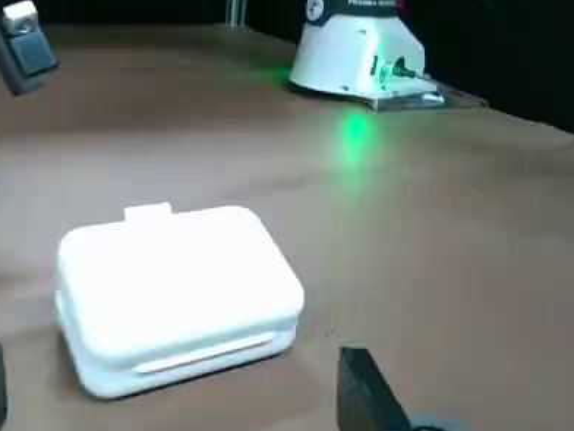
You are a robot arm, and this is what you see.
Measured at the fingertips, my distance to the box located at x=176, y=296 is 9.5cm.
